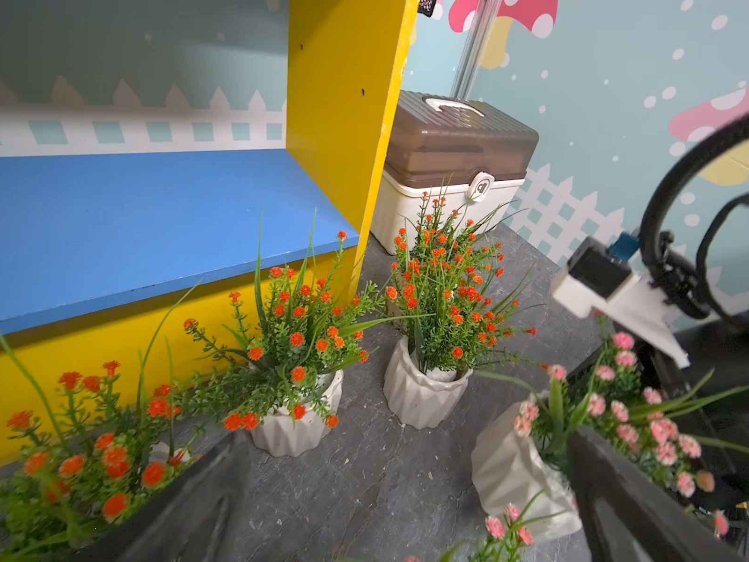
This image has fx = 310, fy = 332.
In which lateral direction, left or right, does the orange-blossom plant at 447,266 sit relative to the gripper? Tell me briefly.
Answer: Confirmed: right.
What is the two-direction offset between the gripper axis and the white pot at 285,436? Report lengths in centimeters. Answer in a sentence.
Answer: The gripper should go 10.5 cm left and 15.4 cm down.
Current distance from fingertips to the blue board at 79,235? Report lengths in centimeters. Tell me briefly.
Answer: Something like 30.8 cm.
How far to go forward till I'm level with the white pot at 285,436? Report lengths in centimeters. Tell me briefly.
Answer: Roughly 12.2 cm.
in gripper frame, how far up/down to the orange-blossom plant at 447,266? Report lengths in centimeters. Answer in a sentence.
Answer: The gripper should go 4.8 cm down.
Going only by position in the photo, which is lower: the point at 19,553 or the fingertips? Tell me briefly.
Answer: The point at 19,553 is lower in the photo.
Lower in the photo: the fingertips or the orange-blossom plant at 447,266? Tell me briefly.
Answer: The fingertips are lower in the photo.
